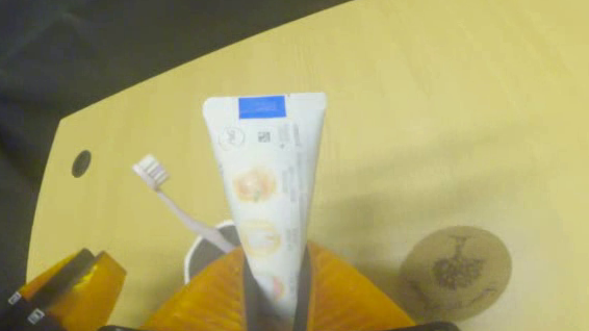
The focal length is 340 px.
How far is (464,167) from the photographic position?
278 mm

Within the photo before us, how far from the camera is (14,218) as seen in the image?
63.4 centimetres

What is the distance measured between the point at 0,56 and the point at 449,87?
2.626 feet

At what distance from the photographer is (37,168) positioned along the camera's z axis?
2.200 ft

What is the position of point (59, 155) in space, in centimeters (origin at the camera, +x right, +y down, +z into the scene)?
(-54.3, -1.4, 66.4)

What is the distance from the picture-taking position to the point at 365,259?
0.923ft

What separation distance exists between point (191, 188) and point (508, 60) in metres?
0.410

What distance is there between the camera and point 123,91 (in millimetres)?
640

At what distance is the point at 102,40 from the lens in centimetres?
50.8

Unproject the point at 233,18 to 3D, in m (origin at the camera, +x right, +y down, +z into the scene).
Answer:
(-0.092, -0.260, 0.483)

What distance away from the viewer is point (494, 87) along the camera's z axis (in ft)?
0.964

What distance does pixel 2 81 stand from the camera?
525 mm

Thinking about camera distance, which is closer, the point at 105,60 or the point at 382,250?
the point at 382,250

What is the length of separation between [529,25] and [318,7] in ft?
0.996

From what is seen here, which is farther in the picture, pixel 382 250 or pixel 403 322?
pixel 382 250

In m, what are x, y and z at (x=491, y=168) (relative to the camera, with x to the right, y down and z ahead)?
(0.173, 0.006, 0.265)

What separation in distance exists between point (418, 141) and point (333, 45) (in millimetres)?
200

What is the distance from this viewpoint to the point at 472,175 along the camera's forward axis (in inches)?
10.68

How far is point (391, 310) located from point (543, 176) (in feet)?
0.765

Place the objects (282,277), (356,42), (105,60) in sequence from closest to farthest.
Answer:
(282,277)
(356,42)
(105,60)

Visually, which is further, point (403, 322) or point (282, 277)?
point (282, 277)

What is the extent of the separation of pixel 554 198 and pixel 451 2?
0.303 m

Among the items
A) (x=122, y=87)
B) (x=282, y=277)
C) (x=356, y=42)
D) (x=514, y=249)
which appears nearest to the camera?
(x=282, y=277)
